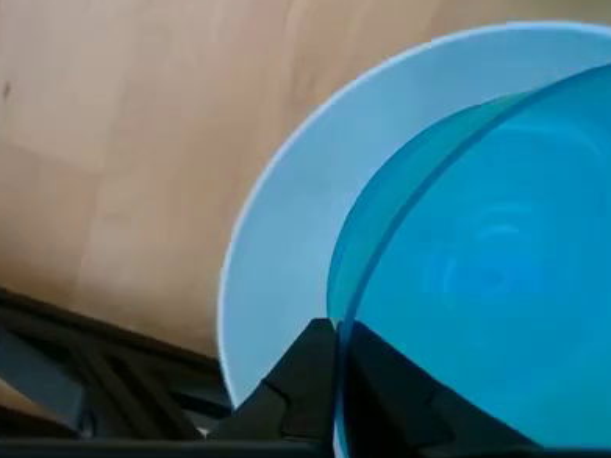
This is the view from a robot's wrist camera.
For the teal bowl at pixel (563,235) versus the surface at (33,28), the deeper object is the surface at (33,28).
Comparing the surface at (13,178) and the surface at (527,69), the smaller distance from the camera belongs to the surface at (527,69).
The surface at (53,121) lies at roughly 181 millimeters from the camera.
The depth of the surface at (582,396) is 143 millimeters.
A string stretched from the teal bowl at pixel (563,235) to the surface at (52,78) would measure 173 millimeters.
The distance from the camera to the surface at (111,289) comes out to 198 millimeters.
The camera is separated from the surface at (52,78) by 177 millimeters.
